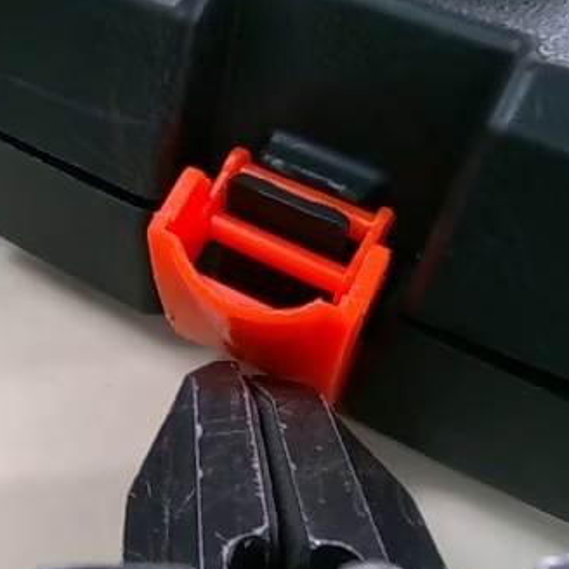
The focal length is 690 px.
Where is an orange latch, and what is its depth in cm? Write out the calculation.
Position in the image: (269, 268)
Edges: (152, 219), (369, 308)
Apparent size = sqrt((369 - 152)^2 + (308 - 219)^2) = 235 px
Real size ≈ 2.8 cm
Depth = focal length * real size / apparent size = 690 * 2.8 / 235 = 8.2 cm
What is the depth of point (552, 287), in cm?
7.3
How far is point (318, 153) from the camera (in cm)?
8.5
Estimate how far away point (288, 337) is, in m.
0.08
